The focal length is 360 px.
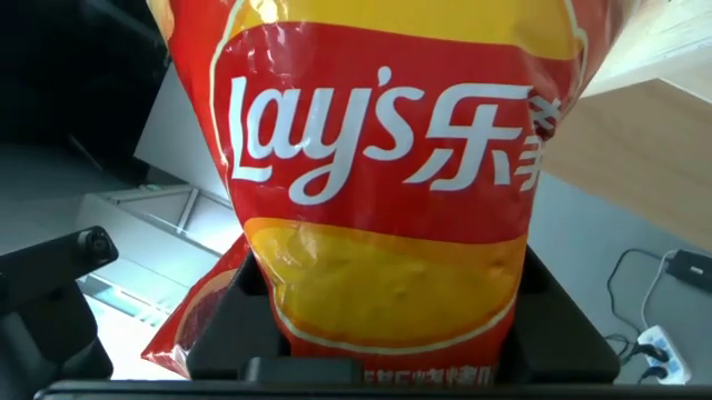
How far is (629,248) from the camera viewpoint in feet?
4.496

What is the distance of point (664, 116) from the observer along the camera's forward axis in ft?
3.211

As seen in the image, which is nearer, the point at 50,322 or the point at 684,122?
the point at 50,322

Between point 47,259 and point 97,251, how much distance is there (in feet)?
0.094

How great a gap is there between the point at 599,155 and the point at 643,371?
0.766 meters

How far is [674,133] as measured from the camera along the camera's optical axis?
985 millimetres

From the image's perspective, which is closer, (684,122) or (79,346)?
(79,346)

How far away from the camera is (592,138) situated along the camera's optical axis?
1.013 metres

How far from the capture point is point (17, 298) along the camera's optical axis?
0.185m

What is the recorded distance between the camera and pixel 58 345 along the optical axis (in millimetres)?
198

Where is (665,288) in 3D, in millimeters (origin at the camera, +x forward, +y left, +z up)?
(1235, -1052, -298)

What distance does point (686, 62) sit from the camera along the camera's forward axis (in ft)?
0.823

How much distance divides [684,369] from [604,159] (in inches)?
27.62

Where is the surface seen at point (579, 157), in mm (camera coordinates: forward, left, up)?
(1028, -632, 121)

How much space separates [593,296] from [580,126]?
778mm

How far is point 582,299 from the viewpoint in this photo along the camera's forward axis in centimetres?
145.3

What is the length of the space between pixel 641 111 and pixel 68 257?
1245 millimetres

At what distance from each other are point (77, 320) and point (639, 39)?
0.444m

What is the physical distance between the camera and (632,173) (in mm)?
1020

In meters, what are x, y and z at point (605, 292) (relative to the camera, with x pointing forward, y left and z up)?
(1.396, -0.960, -0.354)
